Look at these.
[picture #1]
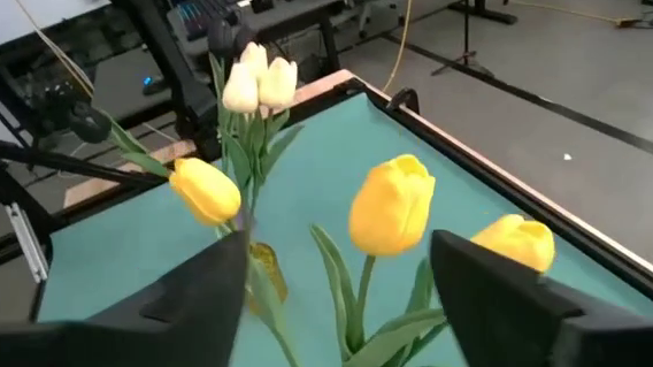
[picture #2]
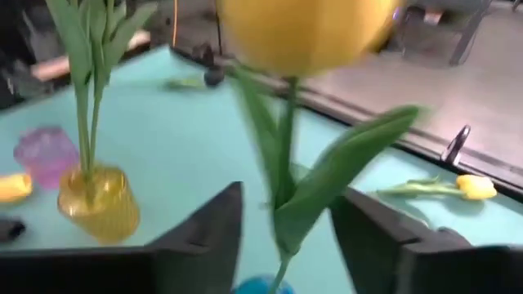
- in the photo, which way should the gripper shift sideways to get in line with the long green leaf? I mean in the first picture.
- left
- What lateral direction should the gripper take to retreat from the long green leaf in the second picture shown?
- left
